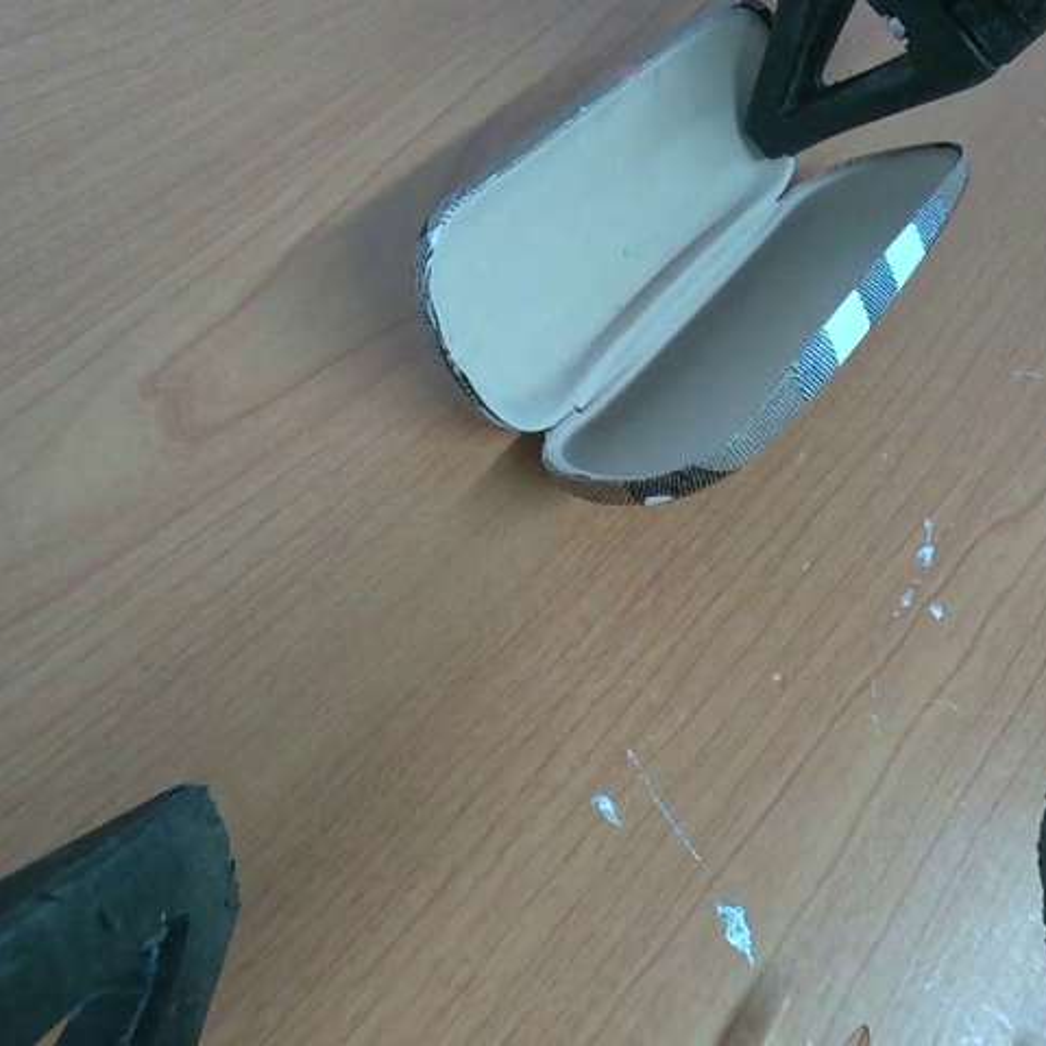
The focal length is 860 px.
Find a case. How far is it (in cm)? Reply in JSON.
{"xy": [637, 295], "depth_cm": 24.9}
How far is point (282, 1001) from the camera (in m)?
0.163
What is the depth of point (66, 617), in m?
0.183
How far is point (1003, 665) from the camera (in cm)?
23.1
